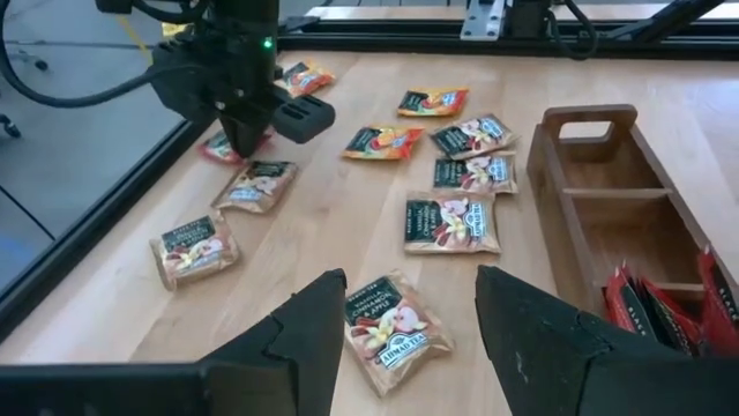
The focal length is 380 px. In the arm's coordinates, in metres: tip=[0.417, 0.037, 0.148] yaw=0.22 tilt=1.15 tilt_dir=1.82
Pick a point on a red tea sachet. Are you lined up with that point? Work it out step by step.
Red tea sachet: pixel (719, 319)
Going straight down, the gripper lands: below the picture
Offset right in the picture ≈ 0.145 m
Offset up in the picture ≈ 0.023 m
Picture right, in the arm's axes = (cos(yaw), sin(yaw)) = (cos(0.22), sin(0.22)) = (0.976, 0.218)
Picture up, in the arm's axes = (-sin(yaw), cos(yaw)) = (-0.218, 0.976)
Move = offset right × picture right + offset up × picture up = 0.145 × (0.976, 0.218) + 0.023 × (-0.218, 0.976) = (0.137, 0.054) m
New position = tip + move = (0.417, 0.037) + (0.137, 0.054) = (0.554, 0.091) m
Distance to move = √(0.137² + 0.054²) = 0.147 m
Lined up (within 0.02 m)? 0.147 ≥ 0.02, so no
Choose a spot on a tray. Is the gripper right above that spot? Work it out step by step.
Tray: pixel (617, 218)
Going straight down, the gripper lands: below the picture
Offset right in the picture ≈ 0.163 m
Offset up in the picture ≈ 0.130 m
Picture right, in the arm's axes = (cos(yaw), sin(yaw)) = (cos(0.22), sin(0.22)) = (0.976, 0.218)
Picture up, in the arm's axes = (-sin(yaw), cos(yaw)) = (-0.218, 0.976)
Move = offset right × picture right + offset up × picture up = 0.163 × (0.976, 0.218) + 0.130 × (-0.218, 0.976) = (0.131, 0.162) m
New position = tip + move = (0.417, 0.037) + (0.131, 0.162) = (0.548, 0.199) m
Distance to move = √(0.131² + 0.162²) = 0.208 m
Lined up (within 0.02 m)? 0.208 ≥ 0.02, so no
